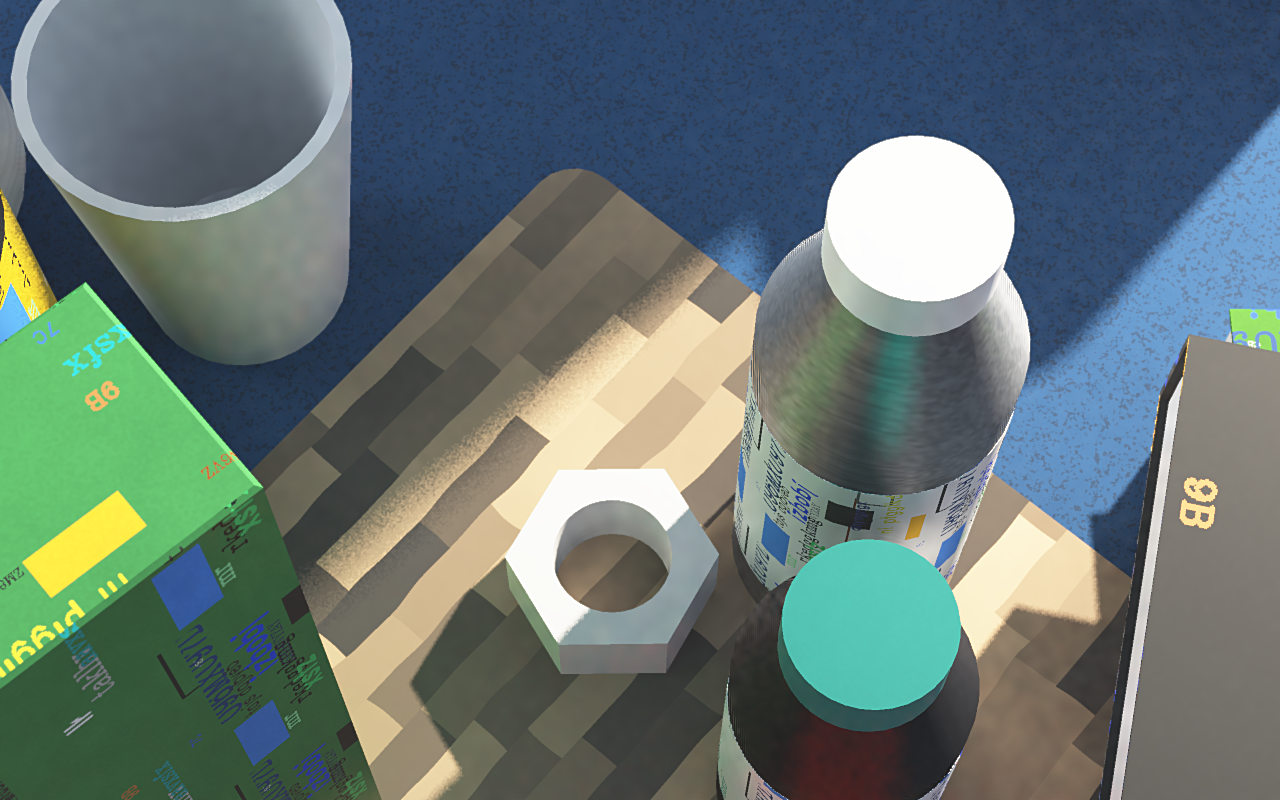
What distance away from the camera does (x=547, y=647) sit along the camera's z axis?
505 mm

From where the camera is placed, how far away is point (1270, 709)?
438mm

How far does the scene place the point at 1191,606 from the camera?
446mm

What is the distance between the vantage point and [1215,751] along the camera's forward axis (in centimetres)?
43.5

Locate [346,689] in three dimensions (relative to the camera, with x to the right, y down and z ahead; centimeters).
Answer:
(-6.2, 6.1, 50.5)

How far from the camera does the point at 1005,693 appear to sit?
1.657 ft

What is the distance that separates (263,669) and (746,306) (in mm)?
193

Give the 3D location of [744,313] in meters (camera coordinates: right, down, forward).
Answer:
(0.024, -0.020, 0.541)

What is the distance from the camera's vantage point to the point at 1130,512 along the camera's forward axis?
0.52 meters

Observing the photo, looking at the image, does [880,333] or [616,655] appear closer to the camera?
[880,333]

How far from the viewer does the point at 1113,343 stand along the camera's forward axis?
1.766 feet

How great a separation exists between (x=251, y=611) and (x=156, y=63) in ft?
0.60

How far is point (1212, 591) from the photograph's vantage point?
44.7 centimetres

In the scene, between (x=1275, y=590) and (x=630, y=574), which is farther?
(x=630, y=574)

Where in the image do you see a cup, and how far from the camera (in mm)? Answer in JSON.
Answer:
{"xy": [202, 141], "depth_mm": 532}

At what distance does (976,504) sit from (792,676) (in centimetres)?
7.7

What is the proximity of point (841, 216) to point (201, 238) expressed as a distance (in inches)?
5.52

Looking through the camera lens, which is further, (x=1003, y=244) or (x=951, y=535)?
(x=951, y=535)
